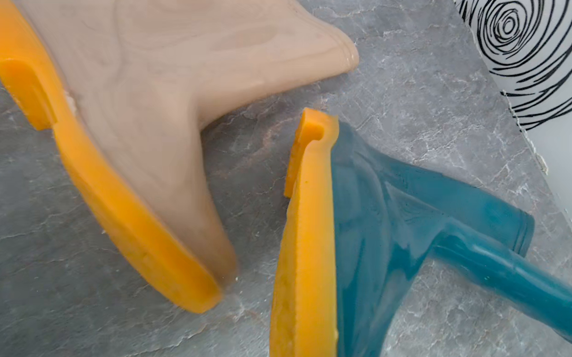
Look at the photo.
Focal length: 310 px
* **farther of the surface at column 144, row 50 and the surface at column 172, row 265:** surface at column 144, row 50
* **farther of the surface at column 399, row 63 and the surface at column 257, row 7:** surface at column 399, row 63
* **farther of the surface at column 476, row 70 and the surface at column 5, row 274:** surface at column 476, row 70
* **the surface at column 506, row 96 observed depth (centimetres):** 45.6
